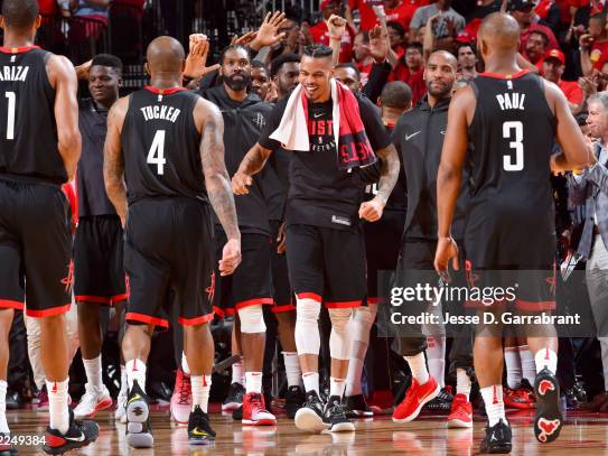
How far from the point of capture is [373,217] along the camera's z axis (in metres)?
15.1

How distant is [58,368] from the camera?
1282 cm

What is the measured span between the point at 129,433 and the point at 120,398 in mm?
4685

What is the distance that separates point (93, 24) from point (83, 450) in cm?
1452

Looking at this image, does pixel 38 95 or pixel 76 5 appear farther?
pixel 76 5

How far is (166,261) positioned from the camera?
45.6ft

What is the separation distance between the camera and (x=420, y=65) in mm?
24838

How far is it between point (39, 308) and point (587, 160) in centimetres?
305

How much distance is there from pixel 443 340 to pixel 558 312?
196 centimetres

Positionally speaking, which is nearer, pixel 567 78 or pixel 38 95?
pixel 38 95

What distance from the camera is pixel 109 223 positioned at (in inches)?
718

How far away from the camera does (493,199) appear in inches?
509

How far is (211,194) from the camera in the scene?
45.0 feet

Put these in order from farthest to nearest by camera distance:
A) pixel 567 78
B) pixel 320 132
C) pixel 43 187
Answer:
pixel 567 78
pixel 320 132
pixel 43 187

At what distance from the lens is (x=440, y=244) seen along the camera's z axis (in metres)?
13.3

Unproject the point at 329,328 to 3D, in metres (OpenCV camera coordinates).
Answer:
(0.21, 0.83, 19.91)

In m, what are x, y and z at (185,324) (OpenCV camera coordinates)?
(-0.68, 0.55, 13.98)

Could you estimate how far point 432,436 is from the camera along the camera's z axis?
15.2 metres

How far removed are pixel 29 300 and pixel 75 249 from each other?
5654 millimetres

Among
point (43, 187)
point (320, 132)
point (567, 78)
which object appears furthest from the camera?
point (567, 78)

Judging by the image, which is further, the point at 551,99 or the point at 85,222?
the point at 85,222

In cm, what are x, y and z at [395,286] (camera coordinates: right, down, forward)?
(68, 43, 1801)

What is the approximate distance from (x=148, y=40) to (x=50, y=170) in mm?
16093
